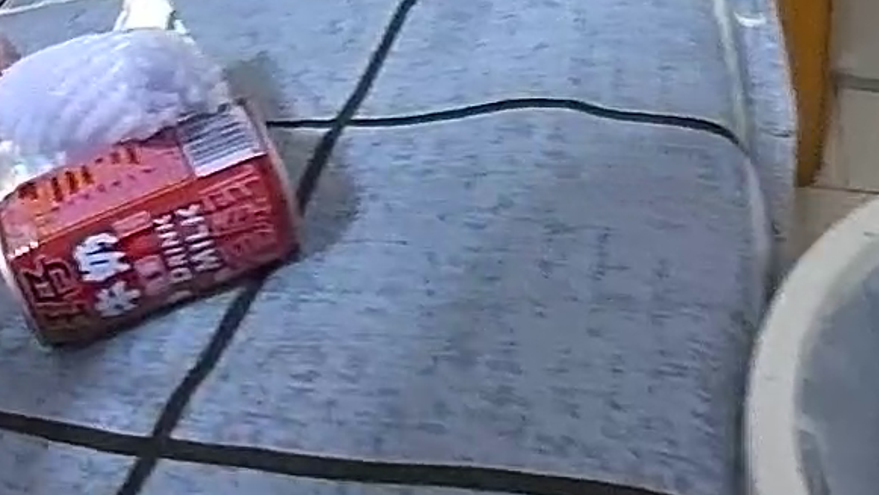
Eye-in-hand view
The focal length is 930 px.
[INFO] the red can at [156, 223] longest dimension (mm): 84
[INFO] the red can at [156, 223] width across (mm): 48
